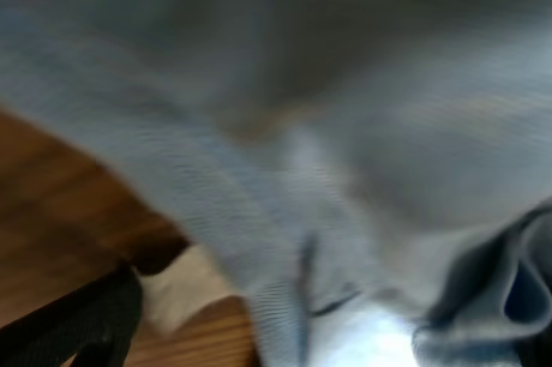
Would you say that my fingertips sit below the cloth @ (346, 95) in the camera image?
Yes.
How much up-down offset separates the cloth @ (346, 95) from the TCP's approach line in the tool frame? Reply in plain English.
The gripper's vertical error to the cloth @ (346, 95), expressed in its own frame, is 5.2 centimeters up.
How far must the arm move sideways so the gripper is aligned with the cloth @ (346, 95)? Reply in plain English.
In the left-right direction, the cloth @ (346, 95) is displaced from the claw by 0.4 centimeters to the right.
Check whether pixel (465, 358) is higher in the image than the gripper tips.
No.
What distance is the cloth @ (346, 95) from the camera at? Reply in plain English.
The z-distance from the camera to the cloth @ (346, 95) is 6.5 centimeters.
